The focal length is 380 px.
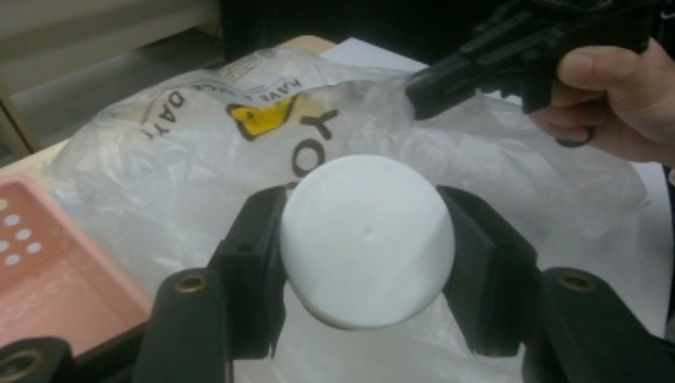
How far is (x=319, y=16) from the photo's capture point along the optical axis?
1312 millimetres

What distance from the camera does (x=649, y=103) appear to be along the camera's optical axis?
0.719 ft

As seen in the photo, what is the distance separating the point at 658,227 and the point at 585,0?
28.5 cm

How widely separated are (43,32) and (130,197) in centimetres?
131.0

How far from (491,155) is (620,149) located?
161 millimetres

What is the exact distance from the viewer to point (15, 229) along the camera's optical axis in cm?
26.9

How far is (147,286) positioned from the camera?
284 mm

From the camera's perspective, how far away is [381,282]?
0.240 ft

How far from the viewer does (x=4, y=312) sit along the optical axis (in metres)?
0.27

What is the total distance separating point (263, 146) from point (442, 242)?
0.812 ft

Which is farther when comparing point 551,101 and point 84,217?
point 84,217

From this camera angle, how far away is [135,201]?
0.32 m

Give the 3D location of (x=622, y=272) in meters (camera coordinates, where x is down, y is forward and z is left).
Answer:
(0.070, 0.340, -0.247)

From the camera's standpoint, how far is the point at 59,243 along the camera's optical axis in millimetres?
291

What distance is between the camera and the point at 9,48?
3.789 ft

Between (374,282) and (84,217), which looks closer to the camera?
(374,282)

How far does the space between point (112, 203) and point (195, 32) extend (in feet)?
6.68

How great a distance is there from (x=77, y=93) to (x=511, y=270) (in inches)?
76.91

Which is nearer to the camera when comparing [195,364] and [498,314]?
[195,364]

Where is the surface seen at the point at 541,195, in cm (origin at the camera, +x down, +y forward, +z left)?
(0.5, 39.9, -20.8)

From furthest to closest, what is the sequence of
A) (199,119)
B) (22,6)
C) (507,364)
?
(22,6), (199,119), (507,364)

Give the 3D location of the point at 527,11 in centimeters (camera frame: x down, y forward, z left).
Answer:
(-10.5, 22.6, -11.0)

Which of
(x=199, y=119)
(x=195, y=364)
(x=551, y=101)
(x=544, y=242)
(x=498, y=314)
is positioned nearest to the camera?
(x=195, y=364)
